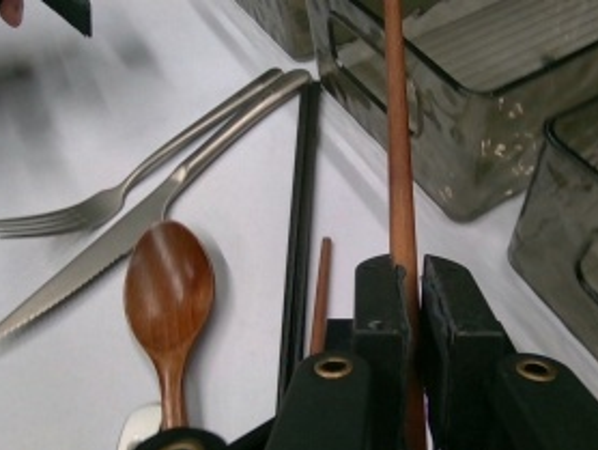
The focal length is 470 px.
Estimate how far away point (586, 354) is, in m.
0.190
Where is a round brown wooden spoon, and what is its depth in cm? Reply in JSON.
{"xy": [168, 285], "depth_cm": 20.5}
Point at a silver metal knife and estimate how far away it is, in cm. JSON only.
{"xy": [115, 242], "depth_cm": 23.8}
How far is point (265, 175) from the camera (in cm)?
26.3
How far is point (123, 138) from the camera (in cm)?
29.4
